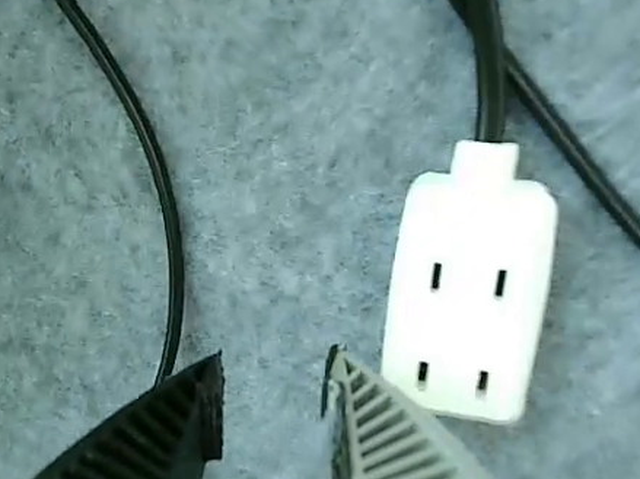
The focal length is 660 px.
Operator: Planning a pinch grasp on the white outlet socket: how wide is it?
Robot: 2.9 cm
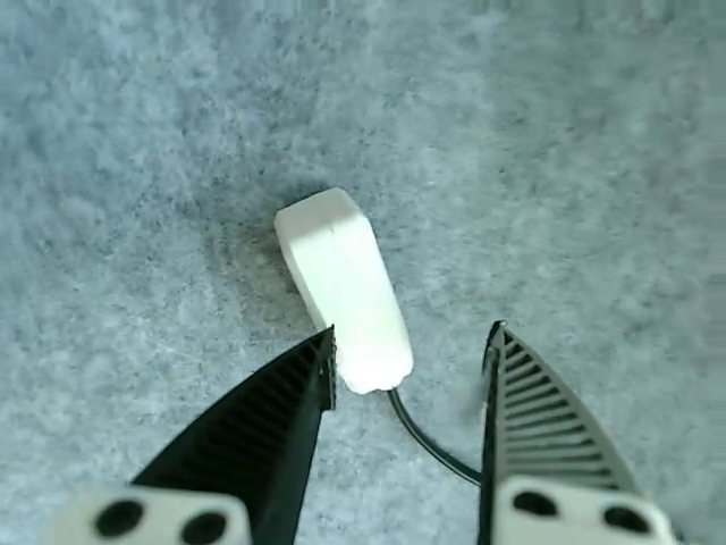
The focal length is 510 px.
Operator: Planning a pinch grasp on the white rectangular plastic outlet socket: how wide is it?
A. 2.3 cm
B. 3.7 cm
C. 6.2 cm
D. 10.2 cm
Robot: A
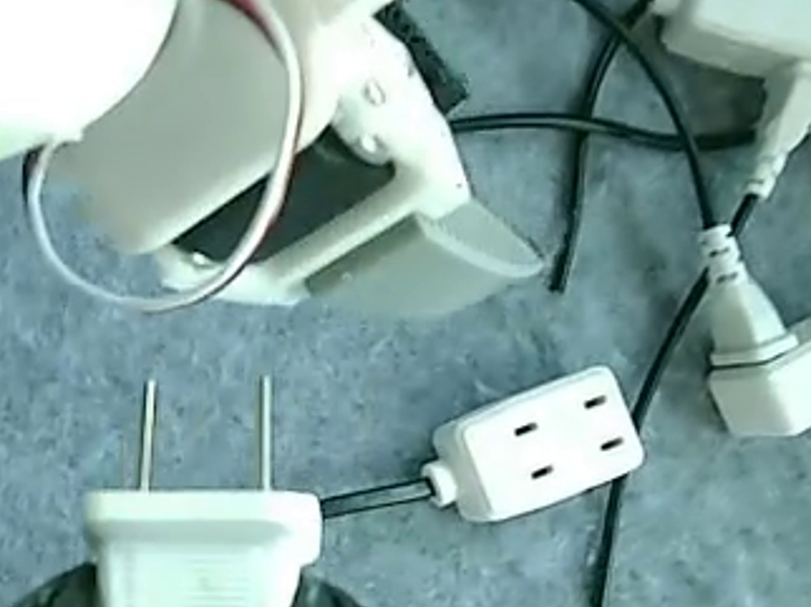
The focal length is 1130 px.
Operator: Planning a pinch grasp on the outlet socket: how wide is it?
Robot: 2.9 cm
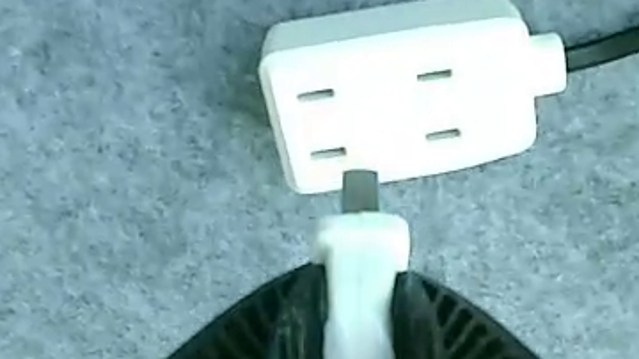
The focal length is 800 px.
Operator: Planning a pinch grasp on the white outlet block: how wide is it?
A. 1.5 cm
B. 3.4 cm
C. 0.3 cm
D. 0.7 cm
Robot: B
